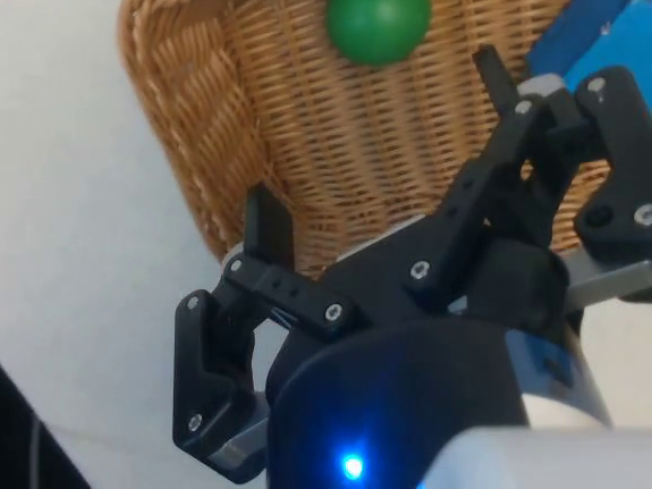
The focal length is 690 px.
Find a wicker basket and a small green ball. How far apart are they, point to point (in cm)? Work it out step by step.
Wicker basket: pixel (197, 125), depth ≈ 32.1 cm
Small green ball: pixel (378, 9), depth ≈ 28.5 cm
Difference in the image plane ≈ 9.0 cm
Depth difference = 32.1 − 28.5 = 3.6 cm
Distance = √(difference in the image plane² + depth difference²) = √(9.0² + 3.6²) = 9.7 cm
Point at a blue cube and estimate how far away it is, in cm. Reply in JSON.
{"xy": [590, 15], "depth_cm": 27.8}
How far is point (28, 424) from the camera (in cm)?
64.9
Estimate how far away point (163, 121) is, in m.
0.308
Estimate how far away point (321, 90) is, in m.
0.341
